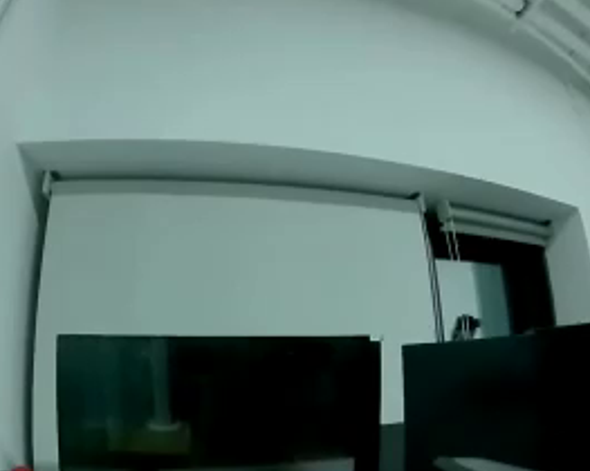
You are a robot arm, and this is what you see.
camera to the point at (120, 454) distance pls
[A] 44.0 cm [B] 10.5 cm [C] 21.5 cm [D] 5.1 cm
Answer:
A
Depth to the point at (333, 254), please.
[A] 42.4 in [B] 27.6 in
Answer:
A
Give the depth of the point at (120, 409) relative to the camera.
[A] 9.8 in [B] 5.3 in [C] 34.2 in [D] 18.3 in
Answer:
D
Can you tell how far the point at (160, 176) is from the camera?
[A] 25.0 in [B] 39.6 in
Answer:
B
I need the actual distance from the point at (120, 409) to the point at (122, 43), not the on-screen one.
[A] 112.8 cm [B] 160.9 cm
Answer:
A
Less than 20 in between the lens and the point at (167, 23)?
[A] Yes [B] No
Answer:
B
